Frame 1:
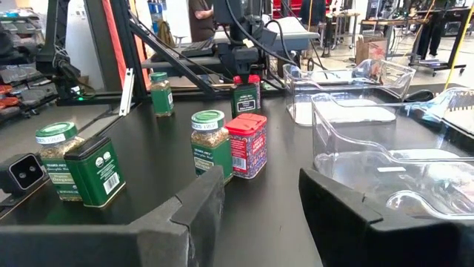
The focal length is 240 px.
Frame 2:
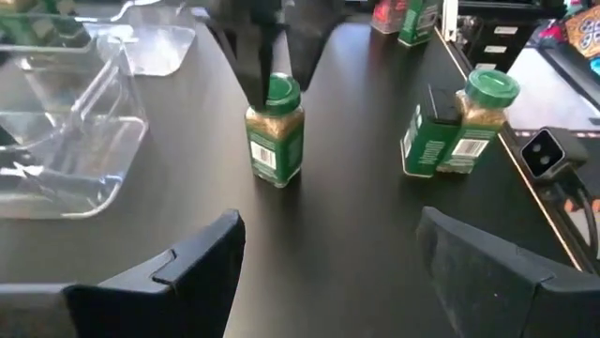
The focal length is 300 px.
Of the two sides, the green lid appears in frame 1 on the left.
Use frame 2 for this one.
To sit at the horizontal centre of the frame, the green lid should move left.
